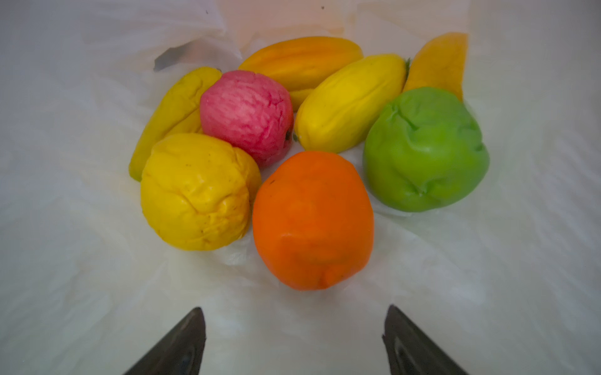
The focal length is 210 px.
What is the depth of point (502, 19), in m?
0.242
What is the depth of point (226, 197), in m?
0.118
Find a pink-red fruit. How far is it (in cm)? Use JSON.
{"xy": [247, 116], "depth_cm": 13.6}
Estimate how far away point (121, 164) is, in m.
0.203
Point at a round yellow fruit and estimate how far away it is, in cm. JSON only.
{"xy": [198, 191], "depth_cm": 11.3}
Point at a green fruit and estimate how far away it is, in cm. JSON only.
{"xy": [426, 149], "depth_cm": 11.4}
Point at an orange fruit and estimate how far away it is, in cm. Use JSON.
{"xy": [312, 223], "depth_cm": 9.9}
